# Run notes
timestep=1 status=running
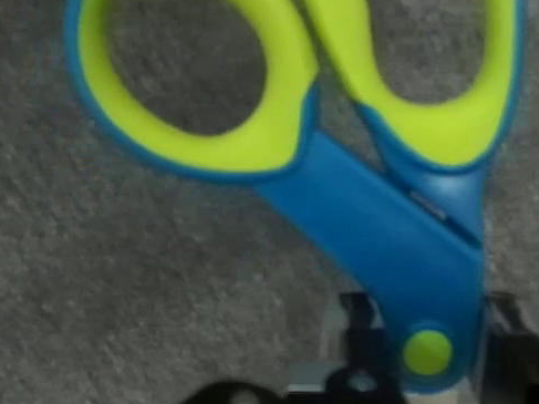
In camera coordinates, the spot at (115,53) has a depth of 0.213 m.
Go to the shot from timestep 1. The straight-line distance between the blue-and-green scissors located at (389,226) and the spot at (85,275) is 0.098 m.
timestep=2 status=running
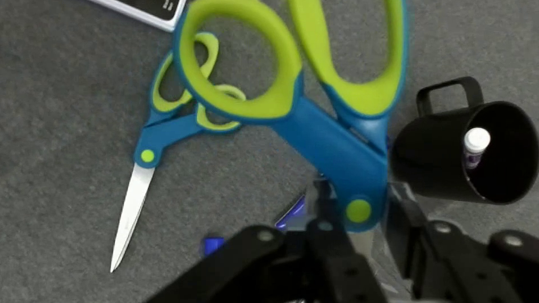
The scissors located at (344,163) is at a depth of 0.156 m.
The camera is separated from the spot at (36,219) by 0.320 m.
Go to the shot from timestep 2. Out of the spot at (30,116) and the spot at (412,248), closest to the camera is the spot at (412,248).
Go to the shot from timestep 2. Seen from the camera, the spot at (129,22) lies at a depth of 0.344 m.
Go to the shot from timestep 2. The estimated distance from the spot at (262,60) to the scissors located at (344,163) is 0.240 m.
